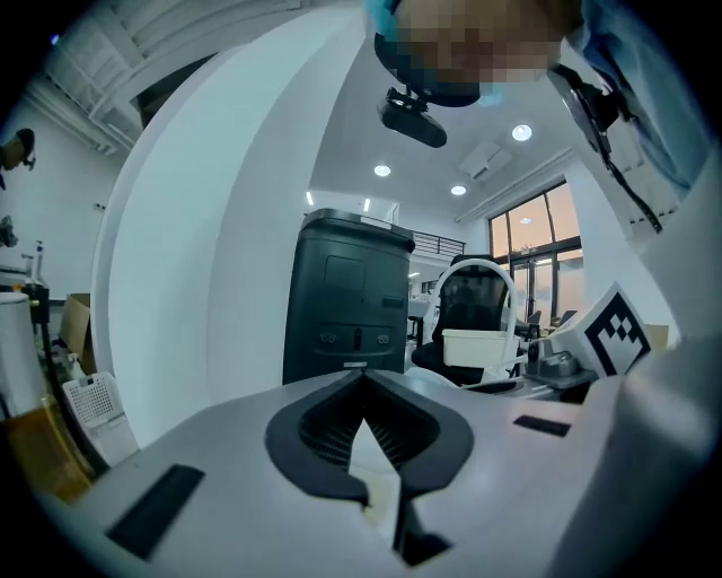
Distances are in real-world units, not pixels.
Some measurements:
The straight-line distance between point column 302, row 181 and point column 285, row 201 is 9 cm.
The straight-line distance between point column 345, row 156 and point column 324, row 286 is 584 cm.
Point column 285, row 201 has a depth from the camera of 24 cm.
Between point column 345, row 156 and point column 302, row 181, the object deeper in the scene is point column 345, row 156.
